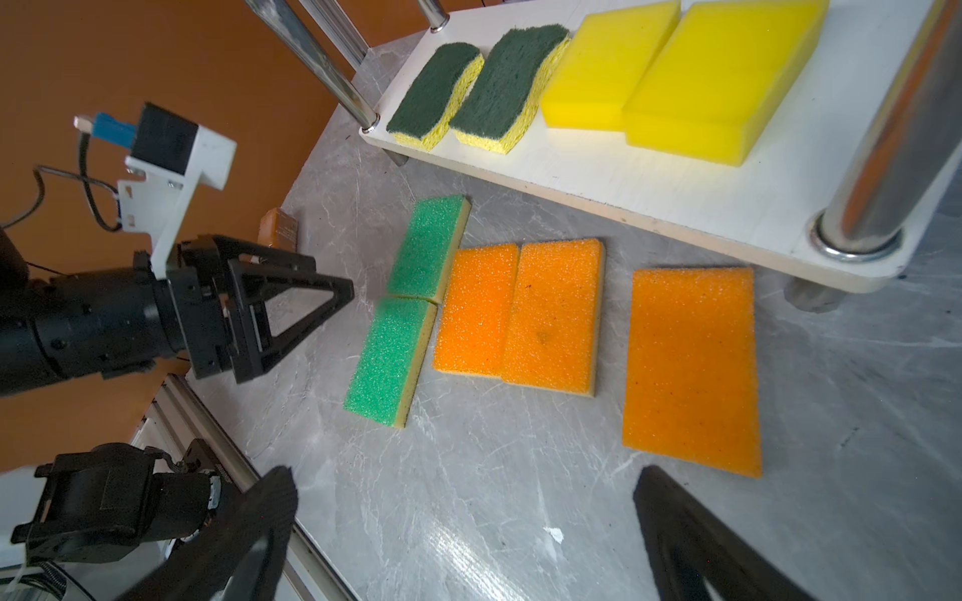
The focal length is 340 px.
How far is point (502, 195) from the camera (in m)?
0.371
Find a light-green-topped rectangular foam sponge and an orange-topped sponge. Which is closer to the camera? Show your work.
Light-green-topped rectangular foam sponge: at (396, 345), depth ≈ 34.0 cm
Orange-topped sponge: at (693, 378), depth ≈ 20.5 cm
Depths: 20.5 < 34.0
Closer: orange-topped sponge
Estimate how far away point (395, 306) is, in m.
0.360
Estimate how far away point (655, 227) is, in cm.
21.4
